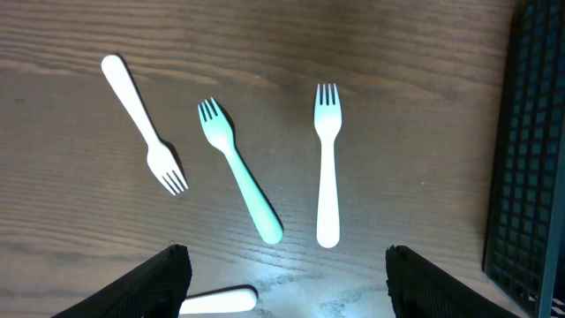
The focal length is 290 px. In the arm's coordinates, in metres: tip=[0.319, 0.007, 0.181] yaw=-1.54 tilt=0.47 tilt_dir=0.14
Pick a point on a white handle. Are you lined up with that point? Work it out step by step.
White handle: pixel (115, 70)
Going straight down, the gripper lands at: (294, 196)
Offset right in the picture ≈ -0.186 m
Offset up in the picture ≈ 0.128 m
Picture right, in the arm's axes = (cos(yaw), sin(yaw)) = (cos(-1.54), sin(-1.54)) = (0.031, -1.000)
Picture up, in the arm's axes = (-sin(yaw), cos(yaw)) = (1.000, 0.031)
Move = offset right × picture right + offset up × picture up = -0.186 × (0.031, -1.000) + 0.128 × (1.000, 0.031) = (0.122, 0.190) m
Target = tip + move = (0.319, 0.007) + (0.122, 0.190) = (0.441, 0.197) m
Length of the move = √(0.122² + 0.190²) = 0.226 m
Lined up (within 0.02 m)? 0.226 ≥ 0.02, so no
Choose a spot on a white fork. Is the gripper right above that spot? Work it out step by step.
White fork: pixel (161, 162)
Going straight down, the gripper lands at: (294, 196)
Offset right in the picture ≈ -0.134 m
Offset up in the picture ≈ 0.032 m
Picture right, in the arm's axes = (cos(yaw), sin(yaw)) = (cos(-1.54), sin(-1.54)) = (0.031, -1.000)
Picture up, in the arm's axes = (-sin(yaw), cos(yaw)) = (1.000, 0.031)
Move = offset right × picture right + offset up × picture up = -0.134 × (0.031, -1.000) + 0.032 × (1.000, 0.031) = (0.028, 0.135) m
Target = tip + move = (0.319, 0.007) + (0.028, 0.135) = (0.347, 0.142) m
Length of the move = √(0.028² + 0.135²) = 0.138 m
Lined up (within 0.02 m)? 0.138 ≥ 0.02, so no
